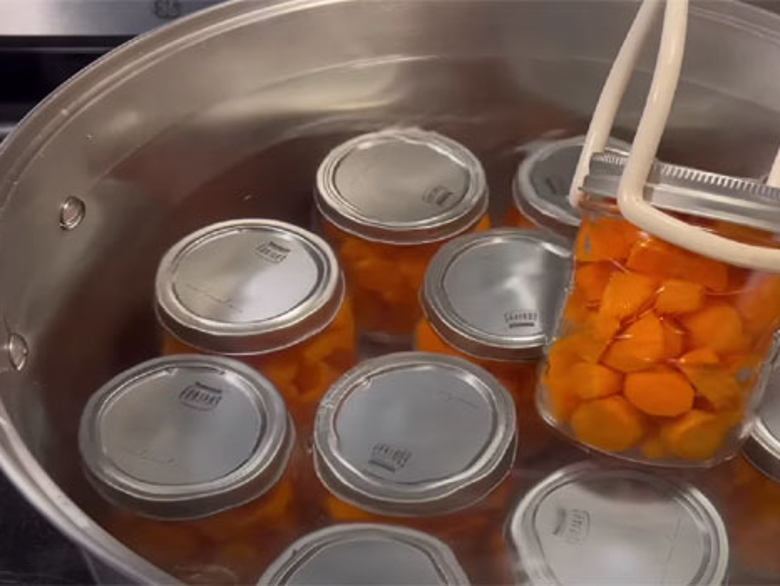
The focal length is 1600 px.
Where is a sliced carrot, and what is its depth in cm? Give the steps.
Location: (677, 263)
Opposite edges: (631, 250), (727, 278)
Size in the image = sqrt((727 - 631)^2 + (278 - 250)^2) = 100 px
Real size: about 3.7 cm
Depth = focal length * real size / size in the image = 1600 * 3.7 / 100 = 59.2 cm
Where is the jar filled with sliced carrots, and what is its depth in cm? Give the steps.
Location: (672, 317)
Opposite edges: (608, 451), (735, 179)
Size in the image = sqrt((735 - 608)^2 + (451 - 179)^2) = 300 px
Real size: about 11.5 cm
Depth = focal length * real size / size in the image = 1600 * 11.5 / 300 = 61.3 cm
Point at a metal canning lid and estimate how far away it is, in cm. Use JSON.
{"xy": [717, 198], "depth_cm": 56.8}
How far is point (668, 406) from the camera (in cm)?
62.2
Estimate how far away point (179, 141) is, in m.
0.75
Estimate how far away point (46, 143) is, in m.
0.66
